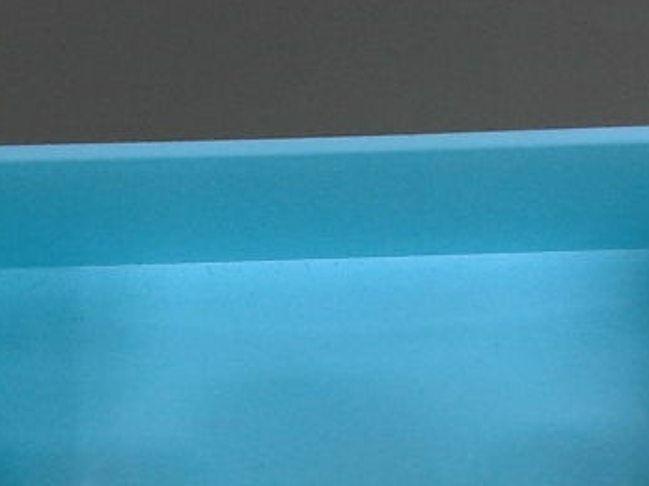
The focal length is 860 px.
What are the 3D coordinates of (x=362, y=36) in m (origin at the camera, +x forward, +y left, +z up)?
(0.343, -0.015, 0.080)

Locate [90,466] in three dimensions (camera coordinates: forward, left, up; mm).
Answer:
(305, 84, -81)

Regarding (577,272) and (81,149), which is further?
(577,272)

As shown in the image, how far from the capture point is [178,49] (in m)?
0.342

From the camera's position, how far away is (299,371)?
309 millimetres

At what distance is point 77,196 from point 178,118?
0.310 ft

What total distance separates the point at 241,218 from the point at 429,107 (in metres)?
0.101

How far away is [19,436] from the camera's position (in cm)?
30.7

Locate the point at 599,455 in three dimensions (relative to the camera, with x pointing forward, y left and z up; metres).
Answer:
(0.304, -0.099, -0.077)

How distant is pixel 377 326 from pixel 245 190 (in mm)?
90

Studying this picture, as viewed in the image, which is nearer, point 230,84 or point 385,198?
point 385,198

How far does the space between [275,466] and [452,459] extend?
0.064 meters

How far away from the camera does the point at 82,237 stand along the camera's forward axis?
286mm

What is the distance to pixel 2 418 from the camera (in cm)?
30.9

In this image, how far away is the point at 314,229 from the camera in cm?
28.6

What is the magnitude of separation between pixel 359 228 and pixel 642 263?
11.1 centimetres

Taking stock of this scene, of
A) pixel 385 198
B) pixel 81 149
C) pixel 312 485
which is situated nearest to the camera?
pixel 81 149

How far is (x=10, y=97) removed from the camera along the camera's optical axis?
338 mm

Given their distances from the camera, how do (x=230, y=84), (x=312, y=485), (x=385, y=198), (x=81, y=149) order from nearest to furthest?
(x=81, y=149), (x=385, y=198), (x=312, y=485), (x=230, y=84)

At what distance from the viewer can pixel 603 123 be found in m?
0.333

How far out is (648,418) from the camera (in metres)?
0.307

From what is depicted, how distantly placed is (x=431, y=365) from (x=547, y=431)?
0.157 feet

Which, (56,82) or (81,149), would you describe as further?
(56,82)
